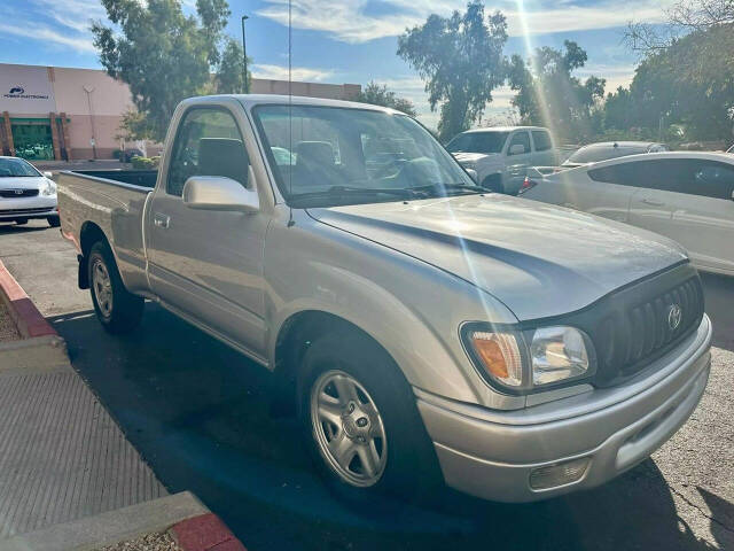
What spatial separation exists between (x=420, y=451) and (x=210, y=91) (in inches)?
1565

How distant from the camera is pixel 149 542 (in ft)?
7.28

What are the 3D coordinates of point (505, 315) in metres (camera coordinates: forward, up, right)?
(2.03, -0.14, 0.49)

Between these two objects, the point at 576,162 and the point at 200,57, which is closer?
the point at 576,162

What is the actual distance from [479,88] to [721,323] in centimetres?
2959

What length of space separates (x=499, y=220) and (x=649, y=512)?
1.57 m

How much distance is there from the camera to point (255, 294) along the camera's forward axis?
10.0ft

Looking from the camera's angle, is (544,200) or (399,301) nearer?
(399,301)

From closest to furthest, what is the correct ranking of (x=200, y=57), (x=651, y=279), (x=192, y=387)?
1. (x=651, y=279)
2. (x=192, y=387)
3. (x=200, y=57)

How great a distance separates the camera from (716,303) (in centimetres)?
610

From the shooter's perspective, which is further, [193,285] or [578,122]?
[578,122]

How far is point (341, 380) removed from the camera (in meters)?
2.56

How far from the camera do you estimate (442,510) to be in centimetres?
264

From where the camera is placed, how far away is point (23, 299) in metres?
5.38

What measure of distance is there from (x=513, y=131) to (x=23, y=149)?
45.0 m

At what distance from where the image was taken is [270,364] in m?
3.04

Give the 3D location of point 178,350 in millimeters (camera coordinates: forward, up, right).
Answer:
(4777, -627, -1574)

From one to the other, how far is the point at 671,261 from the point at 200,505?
7.93 ft

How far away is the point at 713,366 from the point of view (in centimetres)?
450

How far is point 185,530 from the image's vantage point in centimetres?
226

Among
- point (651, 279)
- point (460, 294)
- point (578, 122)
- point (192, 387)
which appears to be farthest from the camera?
point (578, 122)

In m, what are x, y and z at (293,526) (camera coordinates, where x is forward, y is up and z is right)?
(2.62, -1.15, -0.34)

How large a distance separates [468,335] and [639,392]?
2.48ft
